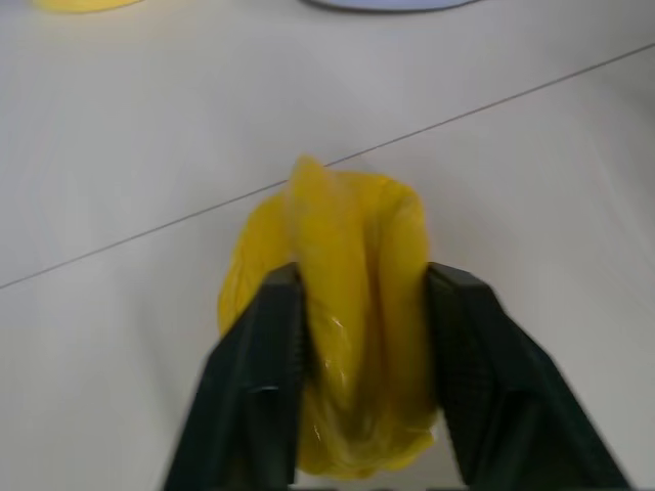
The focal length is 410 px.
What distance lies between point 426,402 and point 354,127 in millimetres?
140

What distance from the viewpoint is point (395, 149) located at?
6.95 inches

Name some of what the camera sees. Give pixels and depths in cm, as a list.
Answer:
- yellow fruit (344, 308): 7.9 cm

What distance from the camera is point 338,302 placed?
0.079 m

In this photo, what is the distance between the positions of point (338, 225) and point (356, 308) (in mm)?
19

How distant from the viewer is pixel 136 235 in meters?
0.170

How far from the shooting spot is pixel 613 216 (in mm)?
146

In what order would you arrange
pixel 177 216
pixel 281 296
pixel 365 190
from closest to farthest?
pixel 281 296
pixel 365 190
pixel 177 216

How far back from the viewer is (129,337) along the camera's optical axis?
145mm

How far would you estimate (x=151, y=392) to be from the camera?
132mm

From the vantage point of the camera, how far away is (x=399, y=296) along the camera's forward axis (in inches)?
3.31

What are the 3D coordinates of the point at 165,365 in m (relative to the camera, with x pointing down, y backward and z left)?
(0.040, -0.136, 0.055)

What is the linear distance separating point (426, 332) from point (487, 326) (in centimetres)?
1.6

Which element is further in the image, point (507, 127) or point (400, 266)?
point (507, 127)

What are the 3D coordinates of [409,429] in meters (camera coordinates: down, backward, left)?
(0.036, -0.079, -0.016)

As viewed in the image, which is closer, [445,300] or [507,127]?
[445,300]

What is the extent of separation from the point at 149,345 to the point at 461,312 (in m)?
0.114

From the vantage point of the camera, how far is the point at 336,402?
7.6cm
